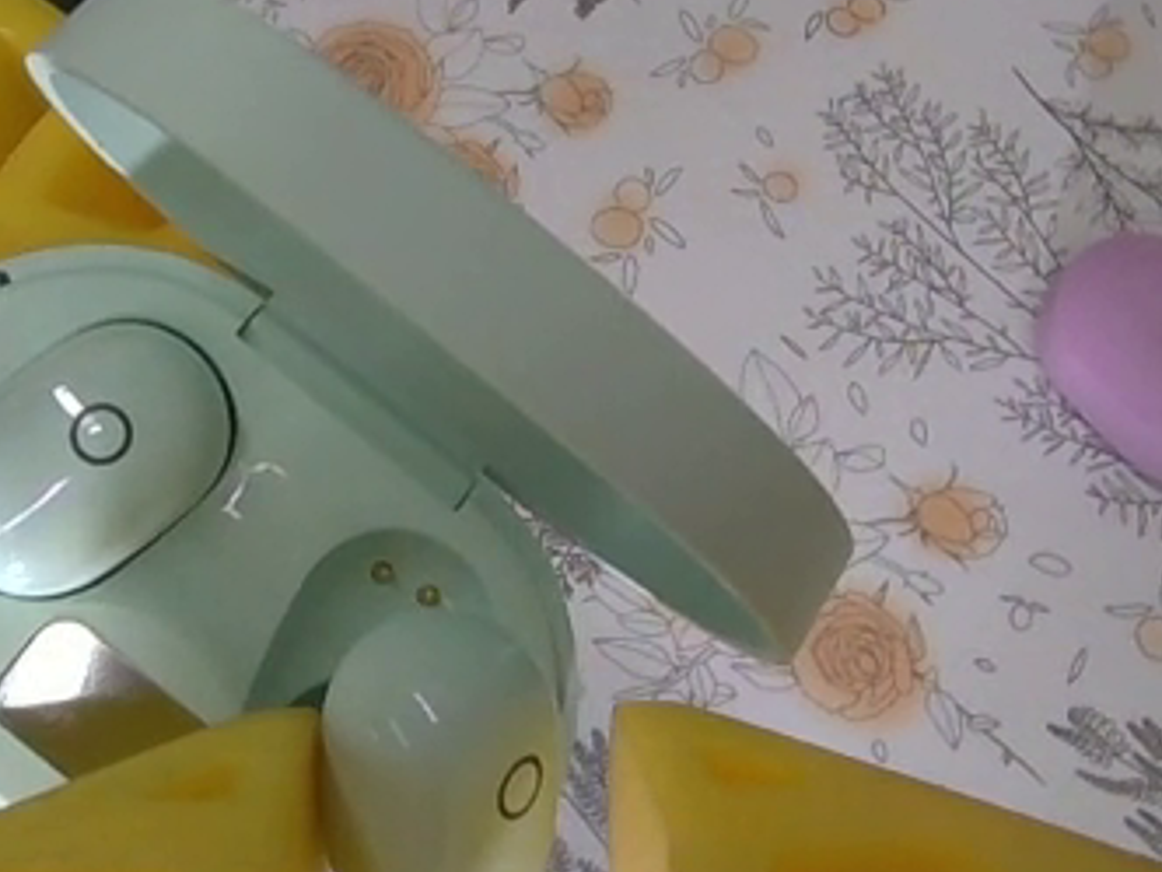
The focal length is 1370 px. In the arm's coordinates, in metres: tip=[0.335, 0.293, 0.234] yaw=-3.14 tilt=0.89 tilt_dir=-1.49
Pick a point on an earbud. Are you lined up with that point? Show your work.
Earbud: at (435, 754)
Going straight down, the gripper lands at: (468, 772)
Offset right in the picture ≈ -0.001 m
Offset up in the picture ≈ 0.000 m
Picture right, in the arm's axes = (cos(yaw), sin(yaw)) = (cos(-3.14), sin(-3.14)) = (-1.000, -0.002)
Picture up, in the arm's axes = (-sin(yaw), cos(yaw)) = (0.002, -1.000)
Move = offset right · picture right + offset up · picture up = -0.001 · (-1.000, -0.002) + 0.000 · (0.002, -1.000) = (0.001, 0.000) m
New position = tip + move = (0.335, 0.293) + (0.001, 0.000) = (0.336, 0.293) m
Length of the move = √(0.001² + 0.000²) = 0.001 m
Lined up (within 0.02 m)? 0.001 < 0.02, so yes
